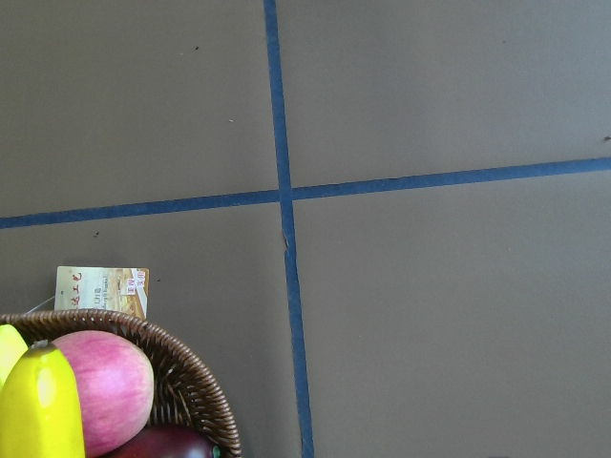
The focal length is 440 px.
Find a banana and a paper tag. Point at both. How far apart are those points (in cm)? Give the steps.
Banana: pixel (41, 424), depth ≈ 23.5 cm
Paper tag: pixel (107, 288), depth ≈ 35.5 cm
Gap across the image ≈ 5.9 cm
Depth gap = 35.5 - 23.5 = 12.0 cm
Total distance = √(gap across the image² + depth gap²) = √(5.9² + 12.0²) = 13.4 cm
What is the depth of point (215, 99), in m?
0.366
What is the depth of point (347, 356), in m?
0.352
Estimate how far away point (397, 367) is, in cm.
35.0
